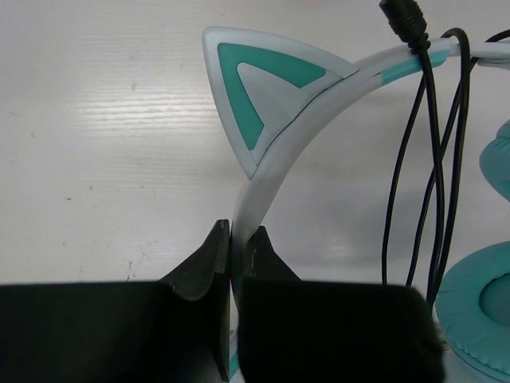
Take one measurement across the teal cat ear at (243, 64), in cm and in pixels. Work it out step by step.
Physical size ~ 4.0 cm
Endpoints: (208, 29), (295, 116)
Size in the image = sqrt((295 - 208)**2 + (116 - 29)**2) = 123 px
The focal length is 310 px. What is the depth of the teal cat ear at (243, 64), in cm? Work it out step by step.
Distance from the camera = focal length * physical size / size in the image = 310 * 4.0 / 123 = 10.1 cm
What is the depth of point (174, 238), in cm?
33.3
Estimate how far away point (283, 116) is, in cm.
10.9
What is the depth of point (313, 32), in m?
0.29
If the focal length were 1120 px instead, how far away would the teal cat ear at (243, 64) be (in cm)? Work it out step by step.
Distance from the camera = focal length * physical size / size in the image = 1120 * 4.0 / 123 = 36.4 cm
